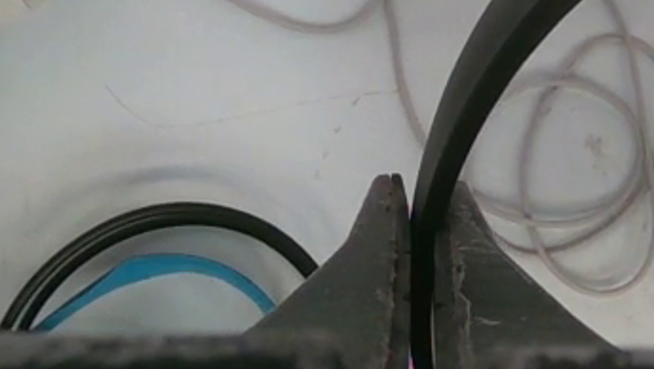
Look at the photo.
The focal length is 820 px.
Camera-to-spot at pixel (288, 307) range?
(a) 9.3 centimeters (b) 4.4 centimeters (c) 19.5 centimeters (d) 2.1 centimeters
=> a
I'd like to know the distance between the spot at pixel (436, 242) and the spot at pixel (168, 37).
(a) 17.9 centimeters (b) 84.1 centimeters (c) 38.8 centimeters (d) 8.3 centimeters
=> c
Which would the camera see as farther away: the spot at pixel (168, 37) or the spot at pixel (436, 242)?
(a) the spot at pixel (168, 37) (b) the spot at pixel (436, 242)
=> a
